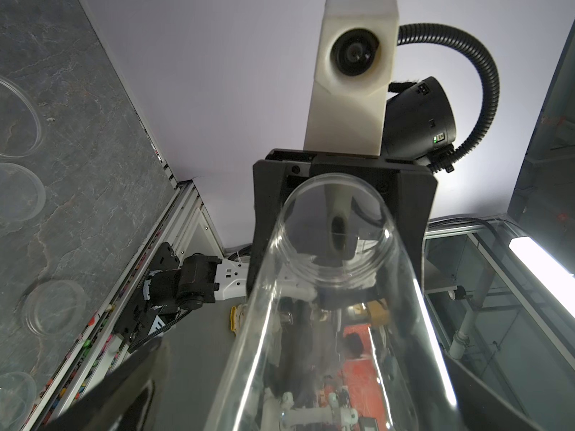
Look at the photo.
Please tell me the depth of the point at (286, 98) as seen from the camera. approximately 56.5 cm
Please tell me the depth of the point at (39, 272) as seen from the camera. approximately 29.3 cm
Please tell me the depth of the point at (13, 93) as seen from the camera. approximately 28.7 cm
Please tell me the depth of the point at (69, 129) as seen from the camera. approximately 35.2 cm
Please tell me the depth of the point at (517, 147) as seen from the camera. approximately 63.8 cm
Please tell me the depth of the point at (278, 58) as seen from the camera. approximately 51.6 cm
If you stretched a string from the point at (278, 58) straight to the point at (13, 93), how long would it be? approximately 42.9 cm
